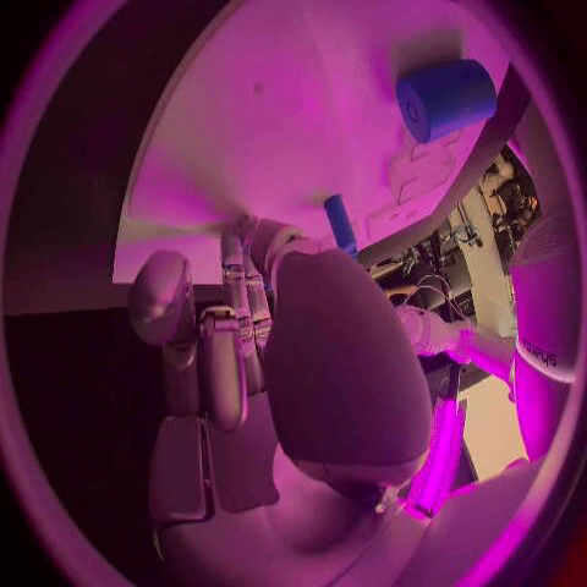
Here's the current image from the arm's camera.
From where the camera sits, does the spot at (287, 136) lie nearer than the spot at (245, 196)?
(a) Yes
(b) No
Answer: (a) Yes
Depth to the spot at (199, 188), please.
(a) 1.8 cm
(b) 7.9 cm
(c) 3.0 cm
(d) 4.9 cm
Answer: (b) 7.9 cm
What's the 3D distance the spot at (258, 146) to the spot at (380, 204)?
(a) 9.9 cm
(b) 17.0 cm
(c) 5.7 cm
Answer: (b) 17.0 cm
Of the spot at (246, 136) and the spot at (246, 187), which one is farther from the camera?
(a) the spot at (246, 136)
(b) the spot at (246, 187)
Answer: (b) the spot at (246, 187)
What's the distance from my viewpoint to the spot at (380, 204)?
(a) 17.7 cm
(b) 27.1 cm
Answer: (a) 17.7 cm
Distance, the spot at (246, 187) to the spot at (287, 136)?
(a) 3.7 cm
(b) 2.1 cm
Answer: (a) 3.7 cm
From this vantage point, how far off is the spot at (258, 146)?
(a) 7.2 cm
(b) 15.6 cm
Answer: (a) 7.2 cm
